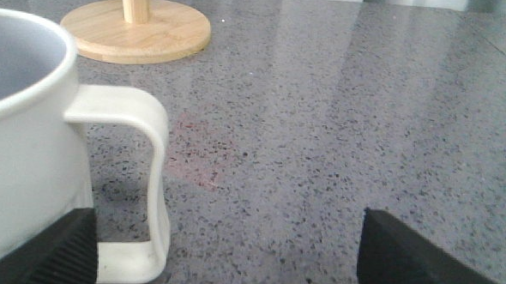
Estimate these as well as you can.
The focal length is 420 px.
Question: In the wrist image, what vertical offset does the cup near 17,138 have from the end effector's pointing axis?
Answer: 3.4 centimeters up

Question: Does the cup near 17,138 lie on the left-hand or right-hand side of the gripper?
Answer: Left

